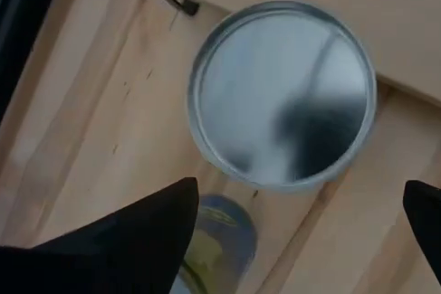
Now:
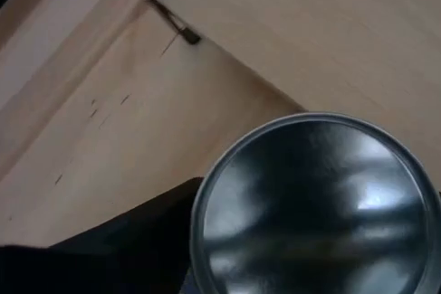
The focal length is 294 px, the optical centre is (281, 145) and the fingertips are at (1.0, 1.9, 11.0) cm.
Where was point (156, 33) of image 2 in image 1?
[161, 13]
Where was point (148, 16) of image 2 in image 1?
out of view
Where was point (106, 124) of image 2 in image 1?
[139, 99]
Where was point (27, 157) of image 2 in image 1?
[88, 139]
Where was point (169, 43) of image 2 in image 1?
[173, 20]
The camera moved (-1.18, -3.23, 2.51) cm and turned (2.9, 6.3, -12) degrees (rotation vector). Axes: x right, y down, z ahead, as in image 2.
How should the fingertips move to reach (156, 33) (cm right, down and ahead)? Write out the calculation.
Match in image 1: (161, 13)
Lens distortion: small
With the camera's turn undone = (161, 13) rotated by (-2.9, -6.3, 12) degrees = (155, -1)
Disparity in y = -1 - 33 = -34 px
Pixels from centre = -1 - 145 = -146 px
Depth = (focal length * move down - pixels from centre * move ahead) / disparity = (294 * (-3.23) - (-146) * 2.51) / (-34) = (-949.62 - (-366.46)) / (-34) = -583.16 / (-34) = 17.2 cm
Right of the camera = (x - centre x) * depth / focal length = (156 - 281) * 17.2 / 294 = -7.3 cm
Down from the camera = (y - centre y) * depth / focal length = (33 - 145) * 17.2 / 294 = -6.6 cm
Offset = (right, down, depth) - fingertips = (-7.3, -6.6, 17.2) - (1.0, 1.9, 11.0) = (-8.3, -8.5, 6.2) cm
Would the fingertips close on that exact spot? no
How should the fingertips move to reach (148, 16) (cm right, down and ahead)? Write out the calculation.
Match in image 1: out of view, so can't triangulate
Depth by eye ~ 16.7 cm
Right of the camera ~ -7.7 cm
Down from the camera ~ -7.4 cm
Offset = (right, down, depth) - fingertips = (-7.7, -7.4, 16.7) - (1.0, 1.9, 11.0) = (-8.7, -9.3, 5.7) cm
Would the fingertips close on that exact spot? no
